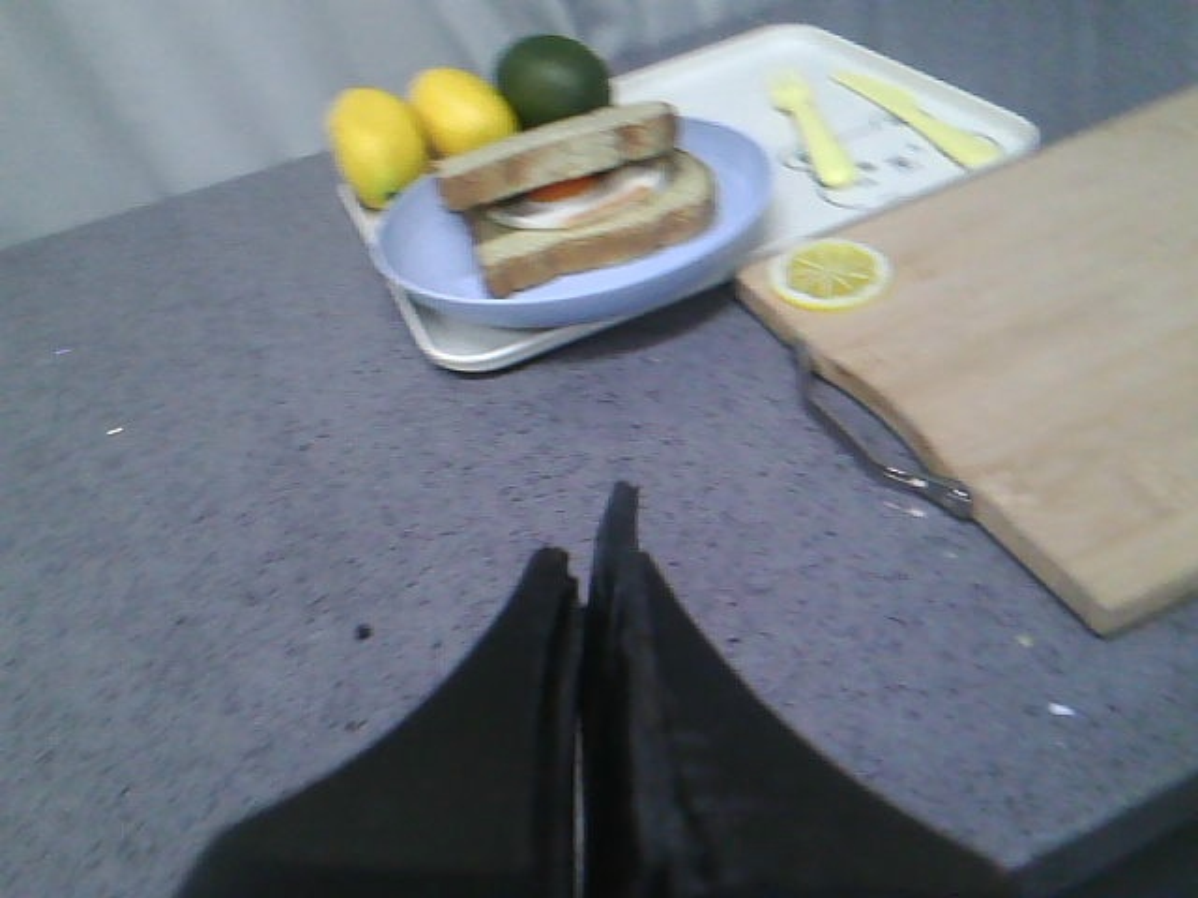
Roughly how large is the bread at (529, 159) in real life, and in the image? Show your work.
Physical span ≈ 13.1 cm
Endpoints: (437, 186), (674, 119)
Apparent span = sqrt((674 - 437)^2 + (186 - 119)^2) = 246 px
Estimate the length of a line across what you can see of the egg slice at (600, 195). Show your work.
Physical span ≈ 9.5 cm
Endpoints: (499, 223), (667, 177)
Apparent span = sqrt((667 - 499)^2 + (223 - 177)^2) = 174 px
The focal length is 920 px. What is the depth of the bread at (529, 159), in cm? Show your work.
Depth = focal length * physical span / apparent span = 920 * 13.1 / 246 = 49.0 cm
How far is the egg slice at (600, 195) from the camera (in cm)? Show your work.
Depth = focal length * physical span / apparent span = 920 * 9.5 / 174 = 50.2 cm
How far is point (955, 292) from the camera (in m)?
0.423
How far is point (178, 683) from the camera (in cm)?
34.7
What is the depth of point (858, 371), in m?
0.393
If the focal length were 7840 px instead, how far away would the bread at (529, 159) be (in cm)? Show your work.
Depth = focal length * physical span / apparent span = 7840 * 13.1 / 246 = 417.5 cm
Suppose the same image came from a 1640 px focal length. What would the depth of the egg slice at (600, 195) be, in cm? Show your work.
Depth = focal length * physical span / apparent span = 1640 * 9.5 / 174 = 89.5 cm
